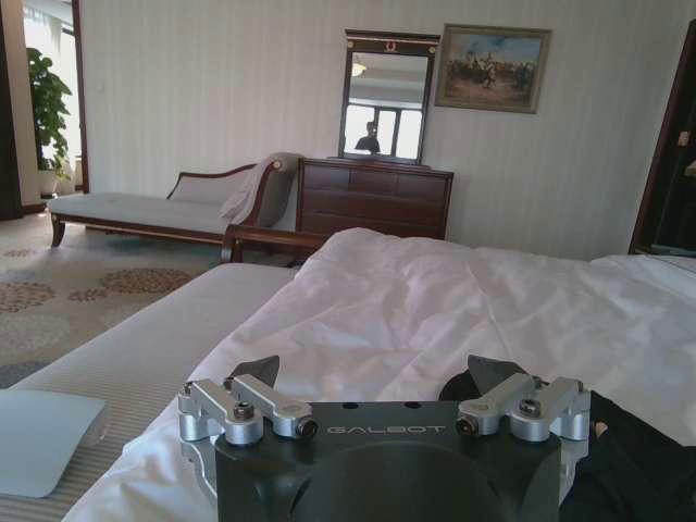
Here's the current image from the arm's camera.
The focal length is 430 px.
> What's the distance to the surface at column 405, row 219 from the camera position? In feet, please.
10.5 ft
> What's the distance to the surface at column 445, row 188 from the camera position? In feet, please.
10.2 ft
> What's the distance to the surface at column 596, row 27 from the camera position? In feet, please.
10.3 ft
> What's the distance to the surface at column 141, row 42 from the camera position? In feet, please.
11.7 ft
